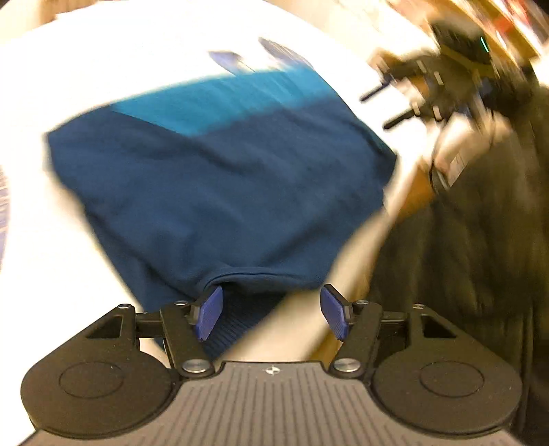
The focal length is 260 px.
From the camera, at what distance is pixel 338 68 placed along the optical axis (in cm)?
49.3

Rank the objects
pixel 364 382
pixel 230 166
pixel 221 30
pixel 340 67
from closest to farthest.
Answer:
pixel 364 382 → pixel 230 166 → pixel 221 30 → pixel 340 67

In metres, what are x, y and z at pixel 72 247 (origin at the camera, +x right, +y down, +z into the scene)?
(-0.153, 0.013, 0.153)

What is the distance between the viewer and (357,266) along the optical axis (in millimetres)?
257

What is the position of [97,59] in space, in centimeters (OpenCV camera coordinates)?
(-25.3, -24.4, 24.4)

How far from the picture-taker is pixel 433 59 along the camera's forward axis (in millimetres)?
255

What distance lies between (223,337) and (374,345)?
119mm

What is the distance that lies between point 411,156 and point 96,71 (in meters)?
0.54

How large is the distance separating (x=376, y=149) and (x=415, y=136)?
9.82 inches

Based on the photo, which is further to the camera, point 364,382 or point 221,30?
point 221,30

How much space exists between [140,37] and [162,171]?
0.32 m

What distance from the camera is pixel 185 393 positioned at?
4.7 cm

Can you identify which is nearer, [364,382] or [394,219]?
[364,382]

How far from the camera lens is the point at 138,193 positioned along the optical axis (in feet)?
0.59

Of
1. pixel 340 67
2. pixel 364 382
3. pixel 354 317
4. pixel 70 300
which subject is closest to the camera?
pixel 364 382

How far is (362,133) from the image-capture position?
341 mm

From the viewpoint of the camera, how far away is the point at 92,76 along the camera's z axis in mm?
229

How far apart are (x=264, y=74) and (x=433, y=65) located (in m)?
0.25

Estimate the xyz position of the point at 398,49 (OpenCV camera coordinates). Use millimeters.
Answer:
(1071, -1539, 1609)

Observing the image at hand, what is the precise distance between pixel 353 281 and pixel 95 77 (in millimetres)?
396

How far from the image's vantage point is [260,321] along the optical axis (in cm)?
18.7

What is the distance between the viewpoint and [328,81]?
1.411 ft

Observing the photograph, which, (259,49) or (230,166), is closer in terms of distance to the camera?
(230,166)
